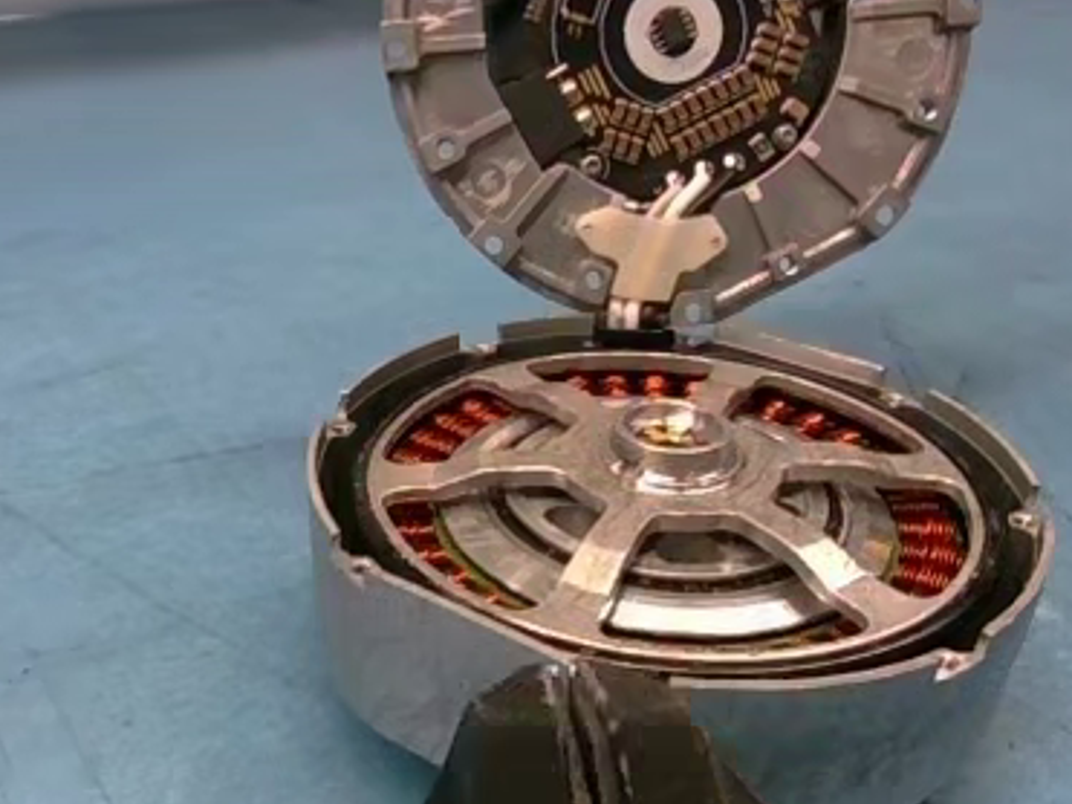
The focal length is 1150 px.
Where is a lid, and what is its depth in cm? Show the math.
Pixel: (674, 65)
Edges: (391, 86), (960, 86)
Span in pixels = 960 - 391 = 569 px
Real span ≈ 8.6 cm
Distance = focal length * real span / span in pixels = 1150 * 8.6 / 569 = 17.4 cm
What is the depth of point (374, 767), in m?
0.144
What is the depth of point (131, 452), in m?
0.204
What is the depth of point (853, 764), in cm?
11.7
